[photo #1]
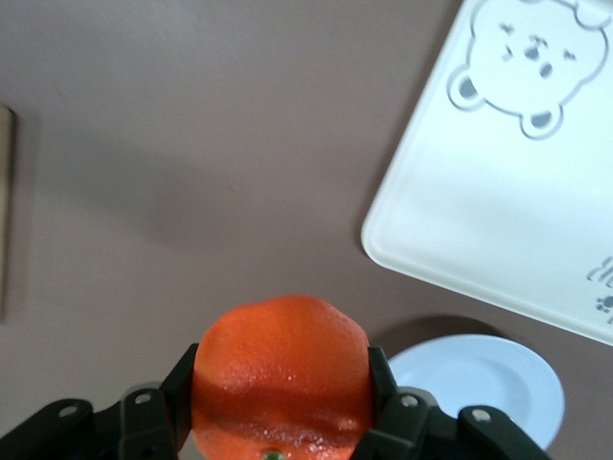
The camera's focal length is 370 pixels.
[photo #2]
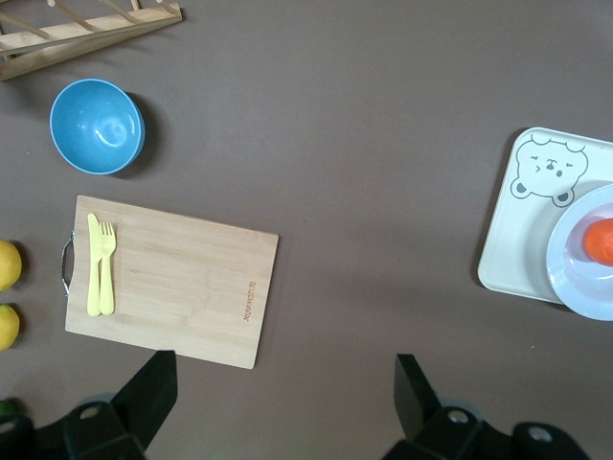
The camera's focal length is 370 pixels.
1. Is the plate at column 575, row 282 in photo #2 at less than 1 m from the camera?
Yes.
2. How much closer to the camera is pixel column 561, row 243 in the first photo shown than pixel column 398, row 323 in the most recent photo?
0.276 m.
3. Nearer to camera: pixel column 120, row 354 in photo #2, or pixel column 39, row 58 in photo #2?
Pixel column 39, row 58 in photo #2.
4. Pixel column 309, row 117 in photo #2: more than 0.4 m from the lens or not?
Yes.
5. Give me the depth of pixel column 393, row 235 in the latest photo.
0.604 m.
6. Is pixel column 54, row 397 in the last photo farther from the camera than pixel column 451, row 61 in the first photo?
Yes.
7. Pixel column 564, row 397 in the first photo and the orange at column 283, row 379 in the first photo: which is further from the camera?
Pixel column 564, row 397 in the first photo.
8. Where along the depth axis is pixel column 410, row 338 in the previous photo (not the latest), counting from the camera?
0.397 m.
